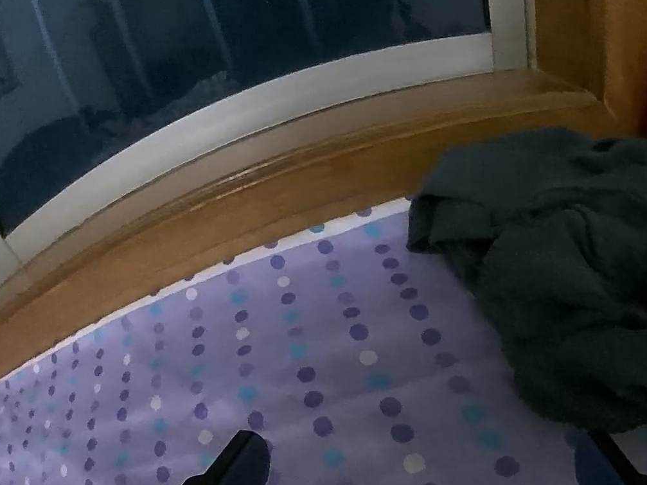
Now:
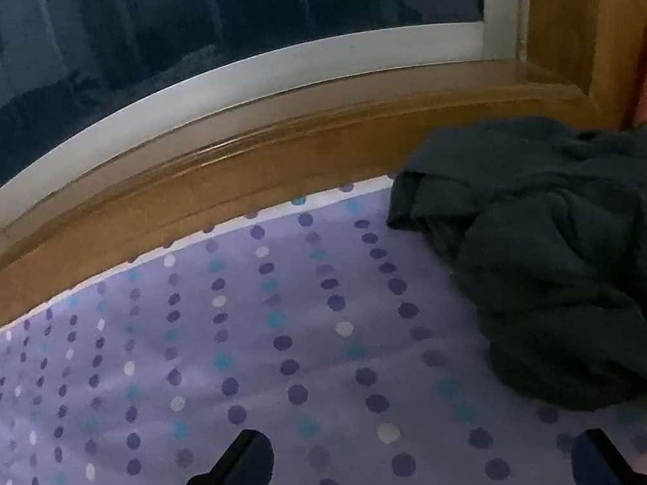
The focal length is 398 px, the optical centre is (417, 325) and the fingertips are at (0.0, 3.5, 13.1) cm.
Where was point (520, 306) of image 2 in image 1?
[542, 330]
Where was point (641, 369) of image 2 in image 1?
out of view
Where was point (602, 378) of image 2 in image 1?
[629, 401]
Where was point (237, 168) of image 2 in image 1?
[254, 198]
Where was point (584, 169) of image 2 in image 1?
[601, 182]
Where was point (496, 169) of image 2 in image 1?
[513, 187]
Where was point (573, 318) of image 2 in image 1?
[597, 341]
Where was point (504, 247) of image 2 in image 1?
[524, 270]
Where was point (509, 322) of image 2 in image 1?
[531, 347]
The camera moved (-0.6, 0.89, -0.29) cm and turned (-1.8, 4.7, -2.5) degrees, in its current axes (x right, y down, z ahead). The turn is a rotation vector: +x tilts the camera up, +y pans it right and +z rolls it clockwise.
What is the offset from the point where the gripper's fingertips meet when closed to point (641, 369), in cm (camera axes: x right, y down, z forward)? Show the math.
In image 1: out of view, so can't triangulate
Depth ~ 17.9 cm
Right of the camera ~ 11.4 cm
Down from the camera ~ 2.2 cm
From the fingertips = (right, down, depth) - fingertips = (11.4, 2.2, 17.9) - (0.0, 3.5, 13.1) = (11.4, -1.3, 4.8) cm
Between the fingers? no
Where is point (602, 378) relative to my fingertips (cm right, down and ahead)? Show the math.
In image 1: (629, 401)
Lens distortion: too large to triangulate
Depth ~ 19.4 cm
Right of the camera ~ 9.8 cm
Down from the camera ~ 2.8 cm
From the fingertips = (right, down, depth) - fingertips = (9.8, 2.8, 19.4) - (0.0, 3.5, 13.1) = (9.8, -0.7, 6.3) cm
Between the fingers? no
